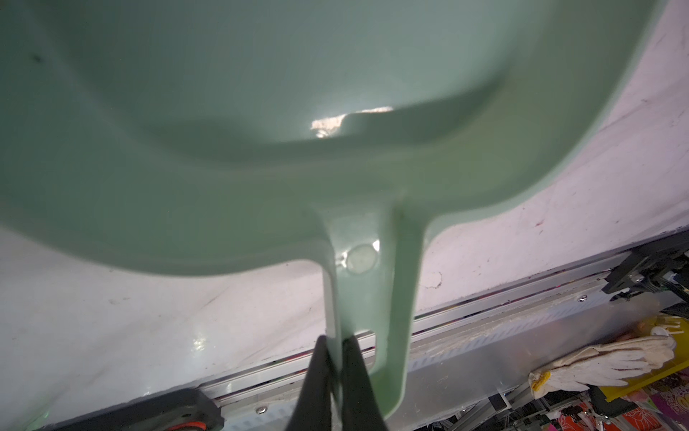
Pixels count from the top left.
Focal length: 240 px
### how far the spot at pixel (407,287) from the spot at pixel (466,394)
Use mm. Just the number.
540

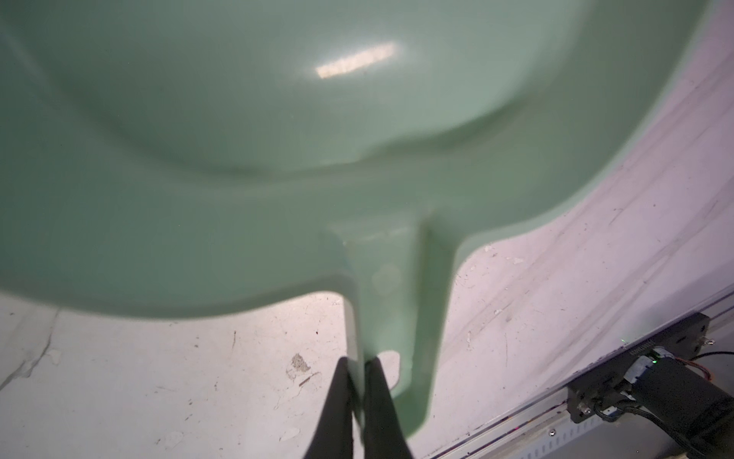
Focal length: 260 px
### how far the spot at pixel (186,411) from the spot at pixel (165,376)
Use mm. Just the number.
33

